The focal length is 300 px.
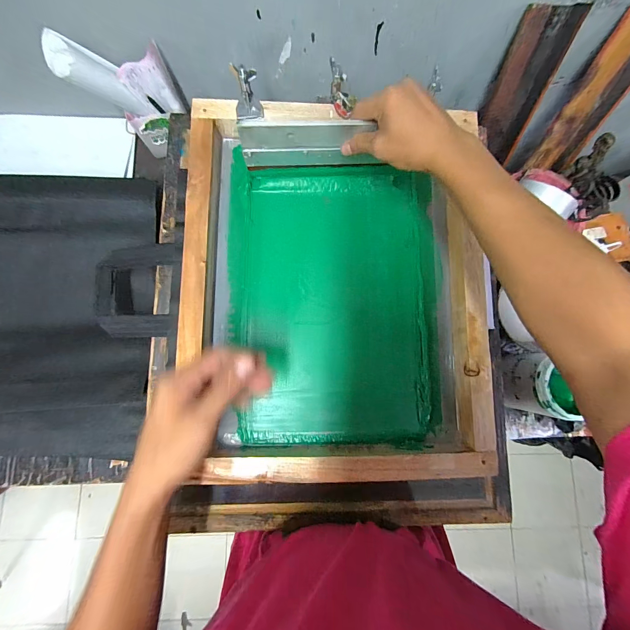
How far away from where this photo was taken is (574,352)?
232 mm

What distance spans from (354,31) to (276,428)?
595 mm

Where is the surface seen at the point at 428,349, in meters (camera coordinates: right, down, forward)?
(0.164, 0.049, 0.427)

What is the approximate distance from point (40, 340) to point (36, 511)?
4.273 feet

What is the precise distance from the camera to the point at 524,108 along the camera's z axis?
0.502 metres

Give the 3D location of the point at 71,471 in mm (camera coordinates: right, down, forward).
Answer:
(-429, 275, 520)

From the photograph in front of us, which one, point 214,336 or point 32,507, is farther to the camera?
point 32,507

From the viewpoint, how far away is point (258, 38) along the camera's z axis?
1.484ft

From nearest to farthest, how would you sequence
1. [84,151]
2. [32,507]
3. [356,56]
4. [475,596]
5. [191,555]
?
[475,596] → [356,56] → [84,151] → [191,555] → [32,507]

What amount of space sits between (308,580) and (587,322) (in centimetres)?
31.2

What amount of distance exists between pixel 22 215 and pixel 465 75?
0.764m

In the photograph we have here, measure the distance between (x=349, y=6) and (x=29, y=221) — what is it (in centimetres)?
57.6

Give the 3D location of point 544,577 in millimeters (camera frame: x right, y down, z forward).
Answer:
(364, 418, 470)

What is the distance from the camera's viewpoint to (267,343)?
41.1 centimetres

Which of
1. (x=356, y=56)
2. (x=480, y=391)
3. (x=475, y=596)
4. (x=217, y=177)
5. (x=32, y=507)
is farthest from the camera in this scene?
(x=32, y=507)

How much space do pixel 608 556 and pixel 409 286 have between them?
0.326 m

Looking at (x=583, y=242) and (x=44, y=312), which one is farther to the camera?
(x=44, y=312)

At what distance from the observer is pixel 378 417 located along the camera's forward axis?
42.0 centimetres

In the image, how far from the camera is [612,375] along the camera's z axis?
21.1cm

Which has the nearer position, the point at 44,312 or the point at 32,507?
the point at 44,312

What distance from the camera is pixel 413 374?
42.7 centimetres

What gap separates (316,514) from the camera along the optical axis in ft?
1.312

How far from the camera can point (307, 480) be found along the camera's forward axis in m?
0.359
